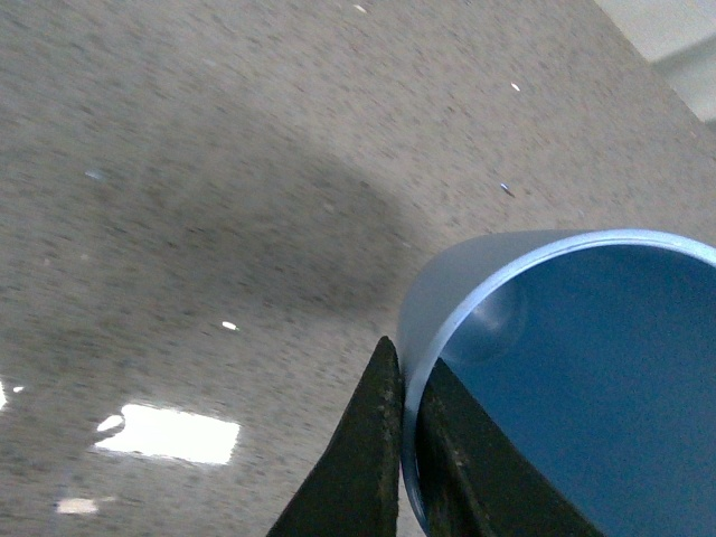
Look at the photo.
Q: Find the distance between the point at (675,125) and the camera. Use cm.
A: 41.4 cm
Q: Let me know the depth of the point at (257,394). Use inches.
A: 8.1 in
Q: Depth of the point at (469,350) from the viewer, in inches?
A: 7.0 in
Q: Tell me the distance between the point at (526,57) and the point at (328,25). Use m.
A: 0.160 m
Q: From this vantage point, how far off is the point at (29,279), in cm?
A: 16.5 cm
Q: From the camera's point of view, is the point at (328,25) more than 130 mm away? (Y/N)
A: Y
